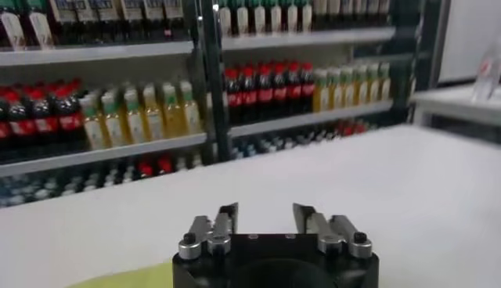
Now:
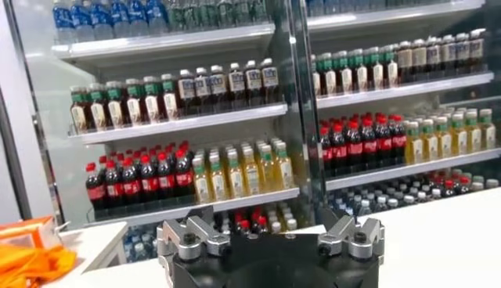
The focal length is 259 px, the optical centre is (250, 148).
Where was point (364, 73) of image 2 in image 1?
[278, 14]
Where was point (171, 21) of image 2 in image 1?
out of view
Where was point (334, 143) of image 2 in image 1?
[244, 88]
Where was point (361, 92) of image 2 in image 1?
[274, 36]
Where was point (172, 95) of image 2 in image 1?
[42, 15]
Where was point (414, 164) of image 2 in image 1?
[320, 113]
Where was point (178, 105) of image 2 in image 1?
[52, 29]
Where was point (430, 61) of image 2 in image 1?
[343, 9]
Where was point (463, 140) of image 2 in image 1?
[364, 91]
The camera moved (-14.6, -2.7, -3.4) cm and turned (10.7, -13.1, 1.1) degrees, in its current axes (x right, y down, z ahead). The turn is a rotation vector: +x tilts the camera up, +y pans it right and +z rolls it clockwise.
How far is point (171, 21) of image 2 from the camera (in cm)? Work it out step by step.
Same point in image 1: out of view, so can't triangulate
Depth ≈ 105.6 cm
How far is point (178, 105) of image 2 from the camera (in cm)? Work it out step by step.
Same point in image 1: (52, 29)
Lens distortion: small
With the camera's turn undone = (52, 29) rotated by (-10.7, 13.1, -1.1) degrees = (140, 97)
Shift in x = 140 − 178 = -38 px
Pixels from centre = 140 − 250 = -110 px
Depth = (focal length × move right − pixels from centre × move ahead) / shift = (259 × (-14.6) − (-110) × (-3.4)) / (-38) = (-3781.4 − 374) / (-38) = -4155.4 / (-38) = 109.4 cm
